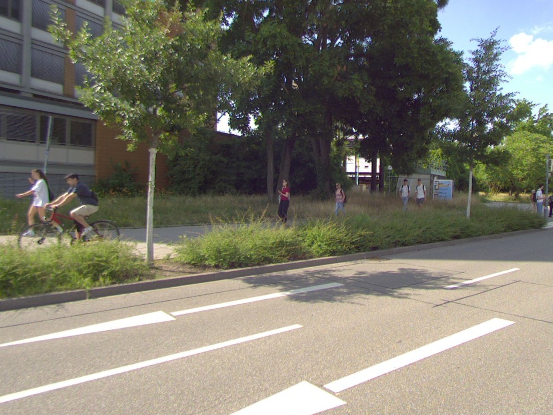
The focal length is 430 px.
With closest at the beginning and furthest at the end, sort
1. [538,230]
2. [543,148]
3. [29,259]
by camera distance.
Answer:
[29,259], [538,230], [543,148]

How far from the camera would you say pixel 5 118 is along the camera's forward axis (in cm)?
2078

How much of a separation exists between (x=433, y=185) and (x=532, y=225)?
13.0 meters

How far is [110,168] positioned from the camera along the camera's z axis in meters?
24.8

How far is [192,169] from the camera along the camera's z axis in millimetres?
27258

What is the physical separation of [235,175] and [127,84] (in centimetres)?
2370

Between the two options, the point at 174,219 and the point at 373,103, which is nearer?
the point at 174,219

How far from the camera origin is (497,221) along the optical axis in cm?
1489

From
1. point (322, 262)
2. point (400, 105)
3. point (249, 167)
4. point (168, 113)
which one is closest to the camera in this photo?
point (168, 113)

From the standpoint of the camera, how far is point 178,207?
1820cm

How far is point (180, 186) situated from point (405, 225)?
60.9 ft

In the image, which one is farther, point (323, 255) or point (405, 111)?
point (405, 111)

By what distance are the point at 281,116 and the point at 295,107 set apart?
709 millimetres

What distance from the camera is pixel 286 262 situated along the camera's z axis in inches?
345

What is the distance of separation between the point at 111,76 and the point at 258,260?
13.4 ft

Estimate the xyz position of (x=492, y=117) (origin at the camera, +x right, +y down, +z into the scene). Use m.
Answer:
(8.03, -3.22, 15.20)

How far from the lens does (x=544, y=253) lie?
33.7ft

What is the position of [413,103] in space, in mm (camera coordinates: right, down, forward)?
(6687, -4830, 20299)

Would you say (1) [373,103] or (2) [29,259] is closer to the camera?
(2) [29,259]

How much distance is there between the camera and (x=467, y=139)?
1434 cm

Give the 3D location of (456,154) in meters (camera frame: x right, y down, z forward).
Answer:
(6.48, -1.85, 14.92)

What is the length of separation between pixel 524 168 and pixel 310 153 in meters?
27.6

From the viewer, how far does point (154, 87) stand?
23.1ft
